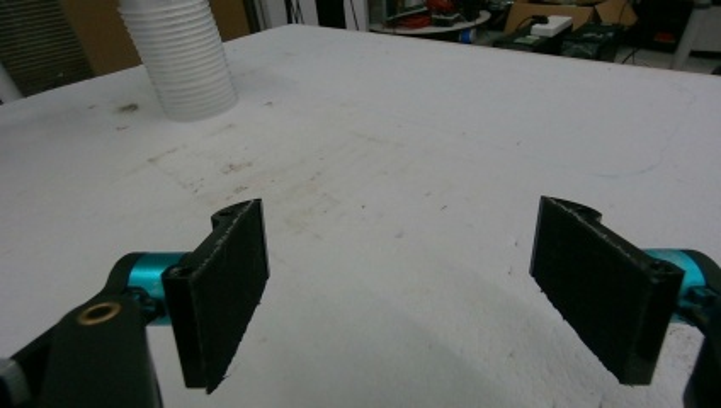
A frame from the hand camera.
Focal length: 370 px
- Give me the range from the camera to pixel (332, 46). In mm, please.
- About 500 millimetres
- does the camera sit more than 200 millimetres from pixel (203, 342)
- No
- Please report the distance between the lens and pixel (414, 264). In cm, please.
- About 17.1 centimetres
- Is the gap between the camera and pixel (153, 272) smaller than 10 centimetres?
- Yes
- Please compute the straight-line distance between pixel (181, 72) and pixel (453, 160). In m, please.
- About 0.238 metres
